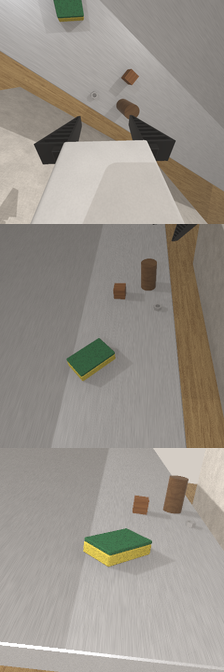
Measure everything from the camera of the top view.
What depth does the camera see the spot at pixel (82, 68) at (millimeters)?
around 320 mm
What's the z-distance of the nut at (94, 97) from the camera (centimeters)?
around 34.3 cm
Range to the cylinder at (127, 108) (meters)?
around 0.305 m
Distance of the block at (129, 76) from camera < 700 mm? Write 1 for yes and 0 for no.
1
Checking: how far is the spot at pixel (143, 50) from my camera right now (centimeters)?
around 34.8 cm
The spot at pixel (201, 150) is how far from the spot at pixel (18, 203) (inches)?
around 28.4 in
